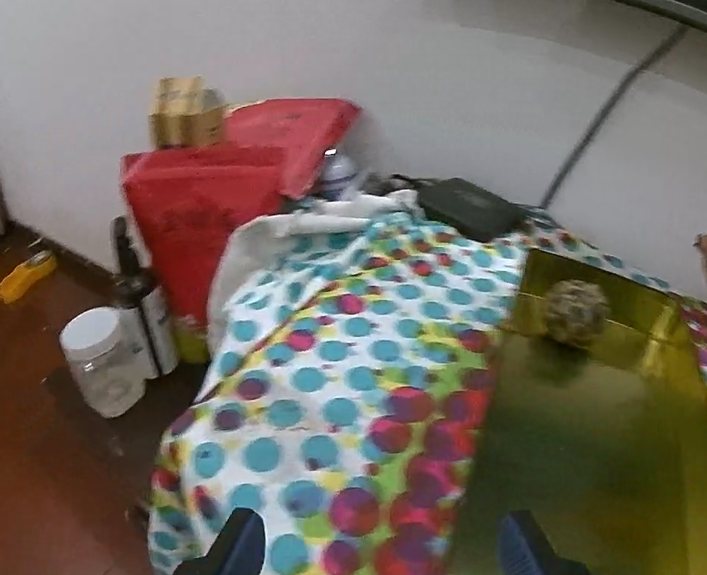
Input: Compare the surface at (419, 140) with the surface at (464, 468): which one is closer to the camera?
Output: the surface at (464, 468)
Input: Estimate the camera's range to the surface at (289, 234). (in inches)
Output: 18.4 in
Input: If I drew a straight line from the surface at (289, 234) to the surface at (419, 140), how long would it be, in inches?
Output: 10.1 in
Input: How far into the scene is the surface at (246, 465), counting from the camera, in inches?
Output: 10.1 in
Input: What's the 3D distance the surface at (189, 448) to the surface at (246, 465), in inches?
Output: 1.7 in
